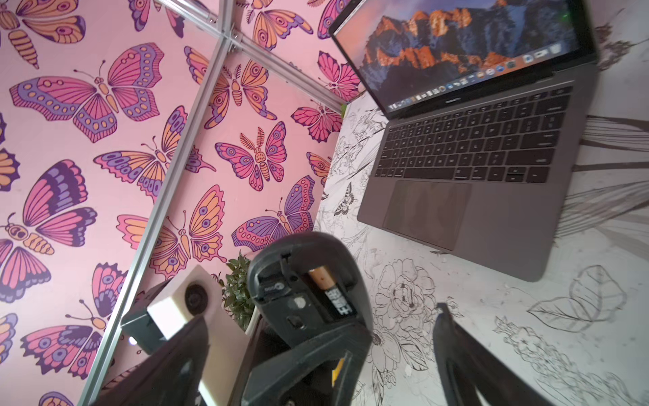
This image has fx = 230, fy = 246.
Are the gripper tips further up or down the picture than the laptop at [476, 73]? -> down
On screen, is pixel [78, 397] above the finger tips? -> no
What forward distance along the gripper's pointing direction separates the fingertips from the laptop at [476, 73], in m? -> about 0.280m
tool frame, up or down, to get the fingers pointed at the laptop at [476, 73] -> up
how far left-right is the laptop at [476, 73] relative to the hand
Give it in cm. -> right by 20.8cm
